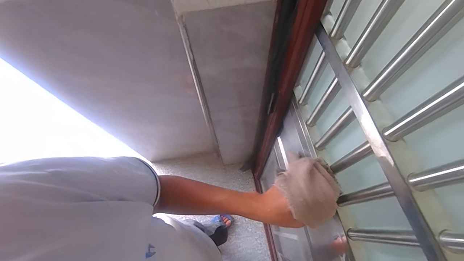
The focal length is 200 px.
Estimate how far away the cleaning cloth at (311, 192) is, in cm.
35.5
